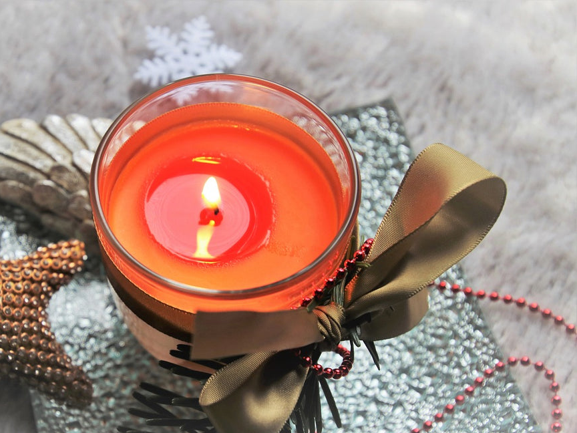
What's the depth of the white snowflake ornament at pixel (184, 53) in this frame (centimetres)? Answer: 48.4
What's the depth of the gold satin ribbon in this frame (centimetres)? Answer: 34.7
What's the depth of the red candle in this frame (centimetres)? Answer: 37.7
What's the depth of pixel (254, 43) in this frame (centimetres)? Answer: 48.5
